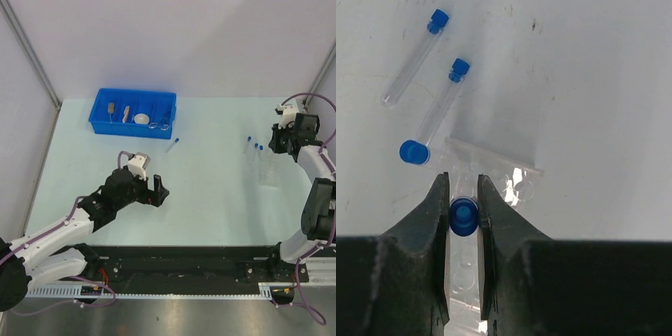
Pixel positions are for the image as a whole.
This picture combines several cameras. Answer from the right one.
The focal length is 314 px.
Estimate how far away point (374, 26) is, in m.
0.255
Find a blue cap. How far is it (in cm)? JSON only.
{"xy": [463, 217], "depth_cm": 13.0}
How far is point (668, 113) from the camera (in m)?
0.248
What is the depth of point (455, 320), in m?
0.255
